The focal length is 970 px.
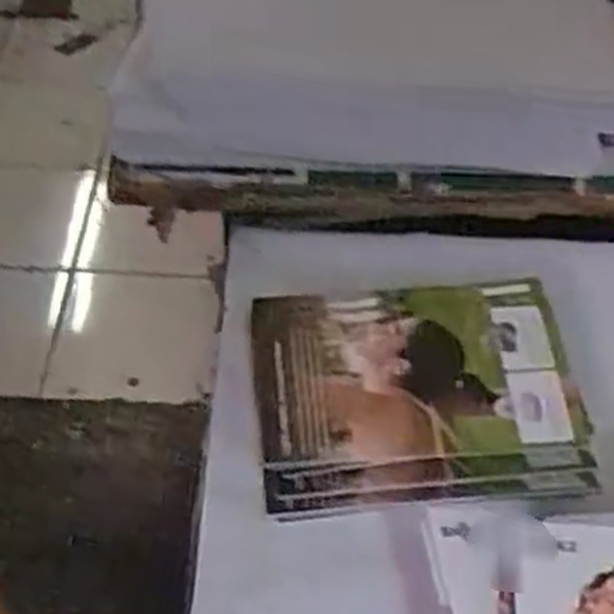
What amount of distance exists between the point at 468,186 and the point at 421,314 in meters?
0.132

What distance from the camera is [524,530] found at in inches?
17.05

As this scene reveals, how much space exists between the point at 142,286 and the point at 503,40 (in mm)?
877

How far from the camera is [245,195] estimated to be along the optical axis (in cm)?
66.3

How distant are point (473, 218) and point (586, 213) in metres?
0.079

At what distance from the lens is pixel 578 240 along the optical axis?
0.690 metres

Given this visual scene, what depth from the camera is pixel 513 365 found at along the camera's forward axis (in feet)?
1.817

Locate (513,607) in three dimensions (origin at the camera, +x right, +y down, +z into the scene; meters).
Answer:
(0.088, 0.129, 0.411)

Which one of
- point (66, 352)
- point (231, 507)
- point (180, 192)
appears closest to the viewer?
point (231, 507)

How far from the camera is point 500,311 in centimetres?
57.2

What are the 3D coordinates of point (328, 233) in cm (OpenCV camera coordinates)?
(1.6, -5.2, 68.7)

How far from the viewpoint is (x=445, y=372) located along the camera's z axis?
54.4 centimetres

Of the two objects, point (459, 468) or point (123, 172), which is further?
point (123, 172)

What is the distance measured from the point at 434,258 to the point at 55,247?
4.644 feet

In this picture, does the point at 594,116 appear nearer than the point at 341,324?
No

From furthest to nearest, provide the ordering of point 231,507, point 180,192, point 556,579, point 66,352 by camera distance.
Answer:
point 66,352 > point 180,192 > point 231,507 > point 556,579

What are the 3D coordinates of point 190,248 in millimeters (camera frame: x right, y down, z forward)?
(-214, -108, 1800)

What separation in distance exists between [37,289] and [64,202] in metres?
0.208

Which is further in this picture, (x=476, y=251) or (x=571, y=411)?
(x=476, y=251)

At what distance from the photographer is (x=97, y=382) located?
1.730 meters

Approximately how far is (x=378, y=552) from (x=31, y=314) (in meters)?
1.515

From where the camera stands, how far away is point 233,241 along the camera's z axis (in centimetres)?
67.9

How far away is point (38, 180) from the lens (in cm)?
203.4
